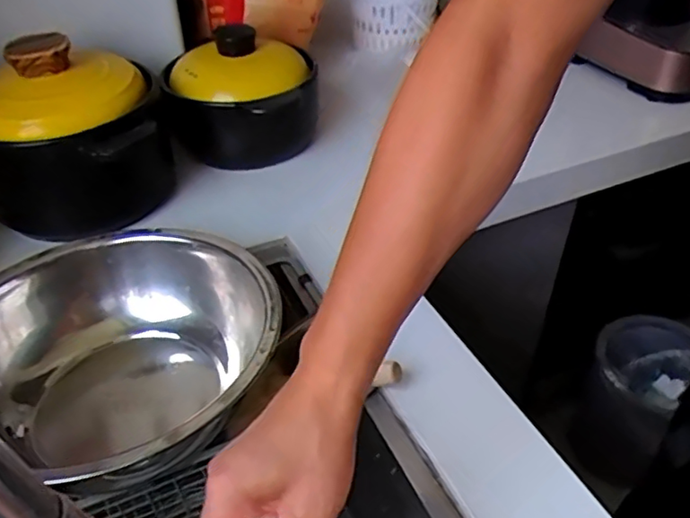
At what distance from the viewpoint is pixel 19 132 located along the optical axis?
2.014 ft

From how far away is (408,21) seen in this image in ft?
3.65

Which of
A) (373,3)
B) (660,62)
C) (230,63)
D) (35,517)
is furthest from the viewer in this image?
(373,3)

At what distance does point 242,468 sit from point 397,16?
38.10 inches

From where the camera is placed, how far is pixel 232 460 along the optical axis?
0.34 m

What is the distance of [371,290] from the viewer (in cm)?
33.9

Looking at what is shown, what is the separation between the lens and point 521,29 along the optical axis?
0.33 m

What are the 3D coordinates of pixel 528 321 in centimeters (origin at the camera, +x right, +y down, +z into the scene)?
(33.7, 11.5, 112.8)

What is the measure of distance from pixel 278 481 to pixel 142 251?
35.4 centimetres

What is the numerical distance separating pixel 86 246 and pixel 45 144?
0.12 metres

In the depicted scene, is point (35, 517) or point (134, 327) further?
point (134, 327)

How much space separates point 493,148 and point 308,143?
55.5 cm

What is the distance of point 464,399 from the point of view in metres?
0.53

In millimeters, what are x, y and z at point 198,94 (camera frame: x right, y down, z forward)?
(-190, -213, 782)

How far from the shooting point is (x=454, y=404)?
53.5 cm

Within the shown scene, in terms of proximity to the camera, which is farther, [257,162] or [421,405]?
[257,162]

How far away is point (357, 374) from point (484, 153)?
0.14 metres

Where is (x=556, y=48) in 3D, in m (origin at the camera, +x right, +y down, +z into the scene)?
(0.117, -0.116, 0.341)

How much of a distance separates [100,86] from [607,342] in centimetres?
102.8

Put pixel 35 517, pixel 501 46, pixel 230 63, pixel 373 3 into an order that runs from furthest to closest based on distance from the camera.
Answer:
pixel 373 3, pixel 230 63, pixel 501 46, pixel 35 517

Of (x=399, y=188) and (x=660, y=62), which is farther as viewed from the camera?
(x=660, y=62)

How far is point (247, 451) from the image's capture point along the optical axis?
339 millimetres

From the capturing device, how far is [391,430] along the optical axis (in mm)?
535
